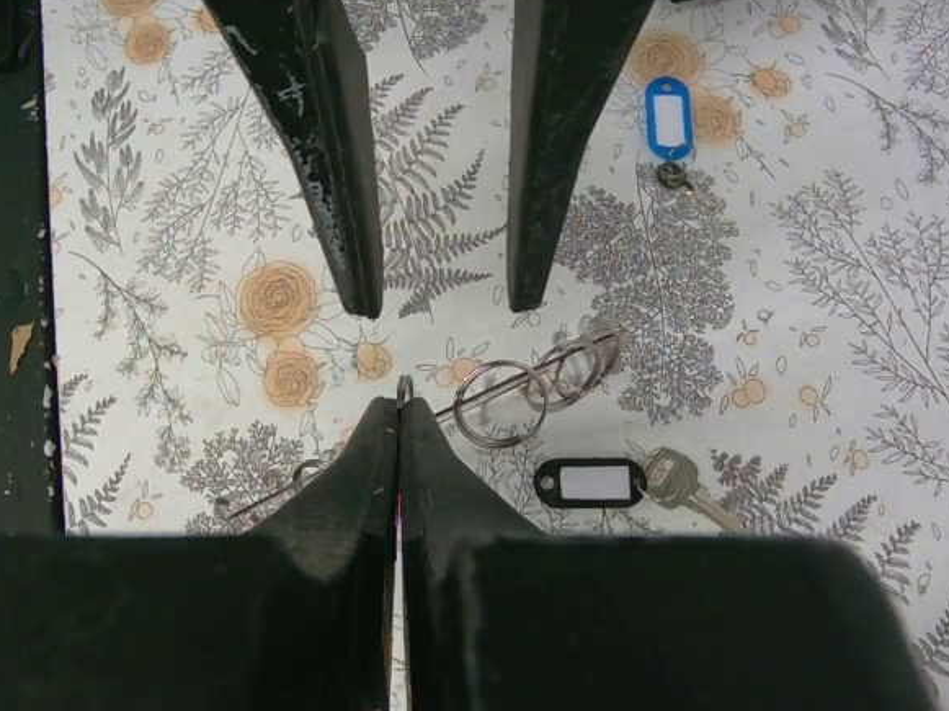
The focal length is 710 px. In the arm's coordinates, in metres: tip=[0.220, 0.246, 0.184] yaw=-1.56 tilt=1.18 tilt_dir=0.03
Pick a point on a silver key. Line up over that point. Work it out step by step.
Silver key: pixel (673, 473)
Going straight down, the gripper lands at: (431, 487)
Offset right in the picture ≈ 0.107 m
Offset up in the picture ≈ 0.005 m
Picture right, in the arm's axes = (cos(yaw), sin(yaw)) = (cos(-1.56), sin(-1.56)) = (0.011, -1.000)
Picture up, in the arm's axes = (-sin(yaw), cos(yaw)) = (1.000, 0.011)
Move = offset right × picture right + offset up × picture up = 0.107 × (0.011, -1.000) + 0.005 × (1.000, 0.011) = (0.006, -0.107) m
Target = tip + move = (0.220, 0.246) + (0.006, -0.107) = (0.226, 0.139) m
Length of the move = √(0.006² + (-0.107)²) = 0.107 m
Lined up to begin with (within 0.02 m)? 0.107 ≥ 0.02, so no
